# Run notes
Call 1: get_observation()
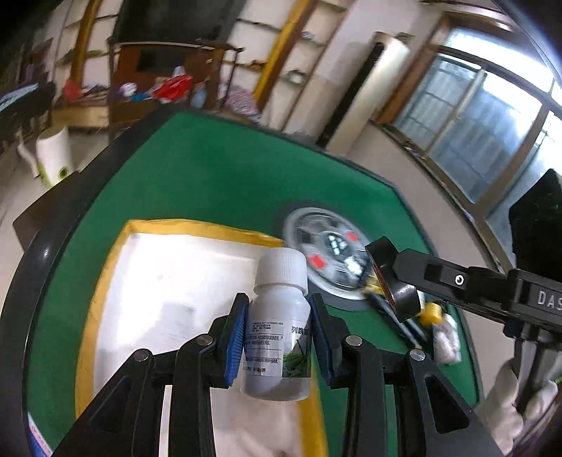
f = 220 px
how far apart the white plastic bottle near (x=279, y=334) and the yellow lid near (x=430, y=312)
~357 mm
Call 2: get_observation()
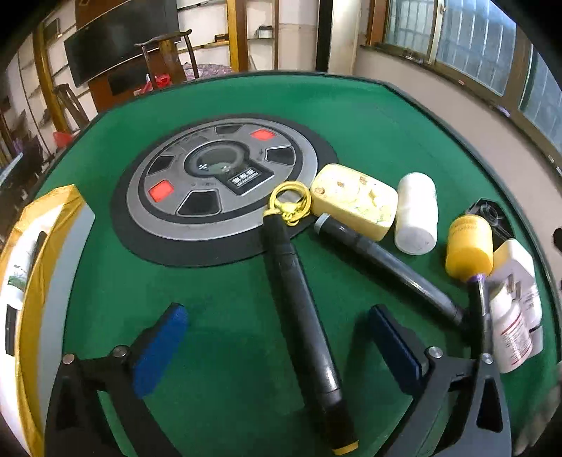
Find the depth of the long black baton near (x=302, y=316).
~101 mm
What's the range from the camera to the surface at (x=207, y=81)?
~409 mm
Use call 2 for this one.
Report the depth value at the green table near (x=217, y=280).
~130 mm
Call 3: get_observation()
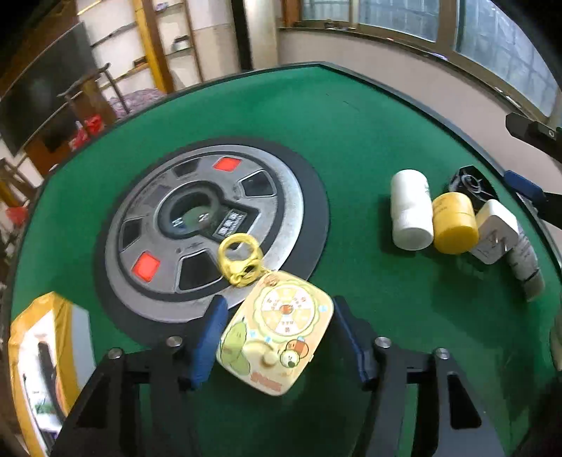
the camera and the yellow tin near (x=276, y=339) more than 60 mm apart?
yes
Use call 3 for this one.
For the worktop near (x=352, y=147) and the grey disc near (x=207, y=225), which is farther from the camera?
the worktop
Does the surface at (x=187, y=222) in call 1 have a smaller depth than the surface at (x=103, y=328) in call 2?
no
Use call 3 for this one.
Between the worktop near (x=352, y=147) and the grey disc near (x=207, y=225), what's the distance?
~174 mm
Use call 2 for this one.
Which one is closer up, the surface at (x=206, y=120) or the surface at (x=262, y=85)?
the surface at (x=206, y=120)
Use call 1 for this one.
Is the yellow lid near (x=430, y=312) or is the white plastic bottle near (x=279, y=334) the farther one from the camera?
the yellow lid
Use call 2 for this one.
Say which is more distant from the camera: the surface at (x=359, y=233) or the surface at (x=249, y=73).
the surface at (x=249, y=73)
